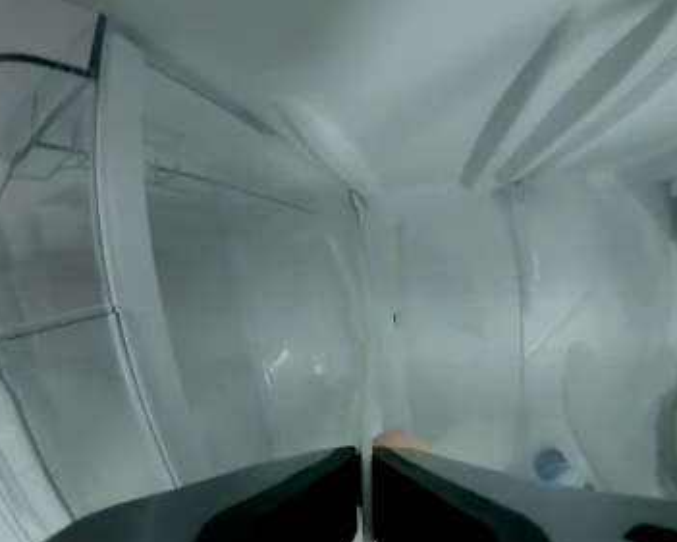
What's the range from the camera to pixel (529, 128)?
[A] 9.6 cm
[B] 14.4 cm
B
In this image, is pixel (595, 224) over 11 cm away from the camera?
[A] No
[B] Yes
B
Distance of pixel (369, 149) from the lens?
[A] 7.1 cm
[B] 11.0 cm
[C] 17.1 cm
C
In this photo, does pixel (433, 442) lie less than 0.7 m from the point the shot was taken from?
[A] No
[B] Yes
B
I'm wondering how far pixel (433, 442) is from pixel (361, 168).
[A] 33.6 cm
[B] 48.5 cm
A
